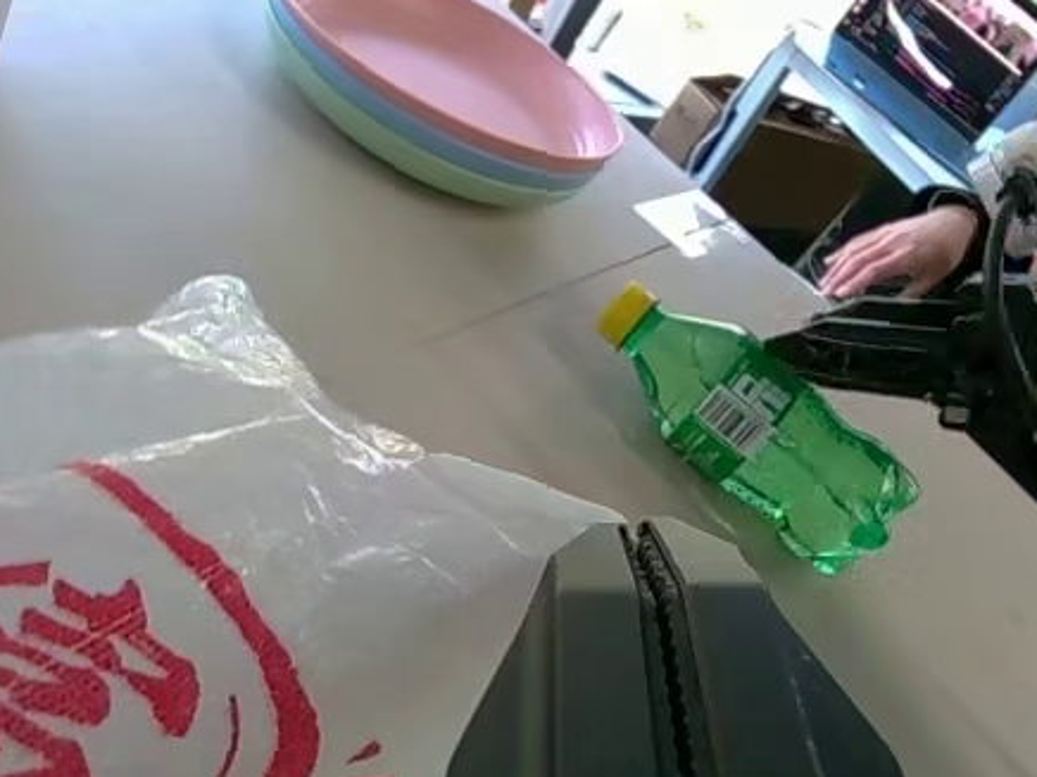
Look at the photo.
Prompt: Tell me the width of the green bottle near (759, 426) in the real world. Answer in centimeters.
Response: Best guess: 5.8 cm.

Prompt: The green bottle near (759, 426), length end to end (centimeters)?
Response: Around 16.3 cm long.

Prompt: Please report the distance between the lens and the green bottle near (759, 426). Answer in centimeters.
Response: Roughly 39.8 cm.

